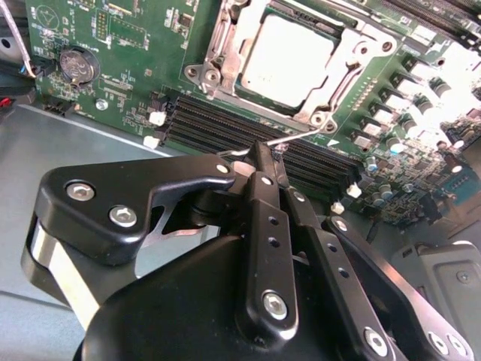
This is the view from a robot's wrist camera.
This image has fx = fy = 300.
Check whether the coin battery measures more than 4 centimeters from side to side. Answer yes or no. -> no
Estimate the real-world distance between the cpu cover at pixel (226, 45) and the coin battery at pixel (76, 67). (Unit: cm) A rough figure will do. -> roughly 9 centimeters
